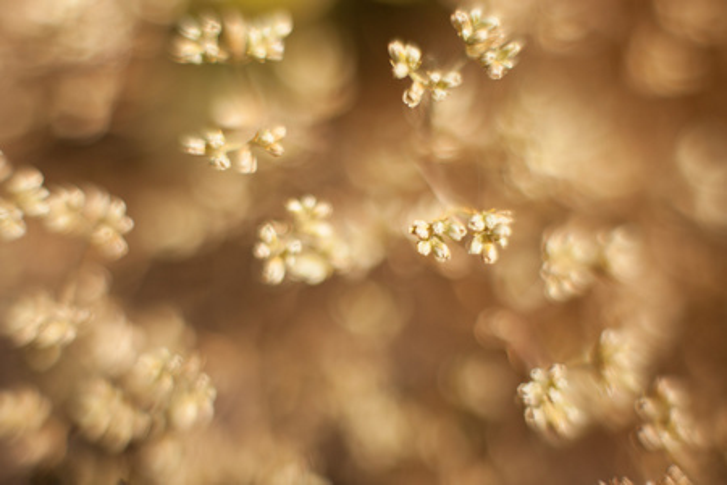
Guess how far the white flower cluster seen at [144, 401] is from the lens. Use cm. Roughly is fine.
about 11 cm
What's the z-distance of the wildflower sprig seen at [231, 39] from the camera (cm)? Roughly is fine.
about 11 cm
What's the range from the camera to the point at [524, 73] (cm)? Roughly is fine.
about 14 cm
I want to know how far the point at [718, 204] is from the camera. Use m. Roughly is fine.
about 0.13 m
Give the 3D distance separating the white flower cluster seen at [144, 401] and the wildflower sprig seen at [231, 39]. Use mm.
about 63 mm
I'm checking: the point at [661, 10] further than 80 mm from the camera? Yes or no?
yes
